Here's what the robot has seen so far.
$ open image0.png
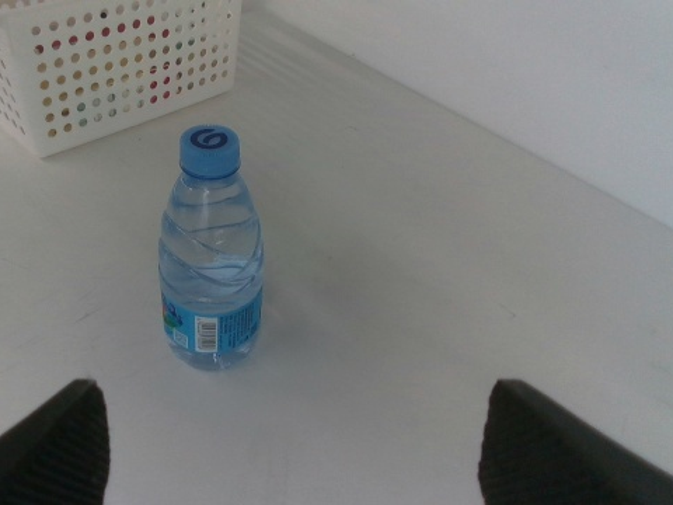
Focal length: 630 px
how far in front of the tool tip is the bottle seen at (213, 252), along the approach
22.7cm
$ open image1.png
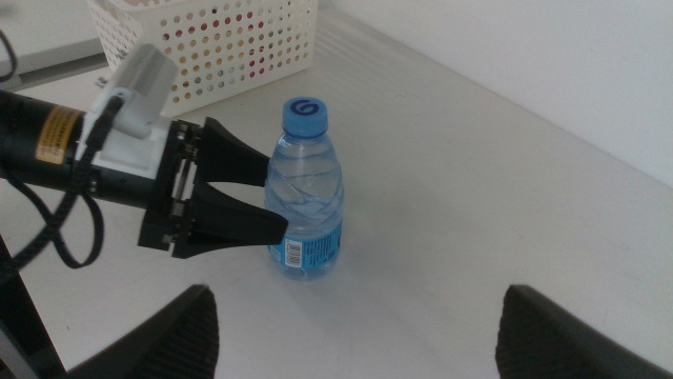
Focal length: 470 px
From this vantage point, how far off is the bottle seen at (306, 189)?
34.7cm
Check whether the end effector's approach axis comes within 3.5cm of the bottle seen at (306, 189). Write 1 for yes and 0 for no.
0
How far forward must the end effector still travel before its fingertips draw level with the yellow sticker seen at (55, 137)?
16.8cm
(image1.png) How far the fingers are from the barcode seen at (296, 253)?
27.0cm
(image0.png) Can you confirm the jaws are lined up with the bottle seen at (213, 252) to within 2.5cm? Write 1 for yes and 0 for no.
0
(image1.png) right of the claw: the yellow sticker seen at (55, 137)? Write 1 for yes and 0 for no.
0
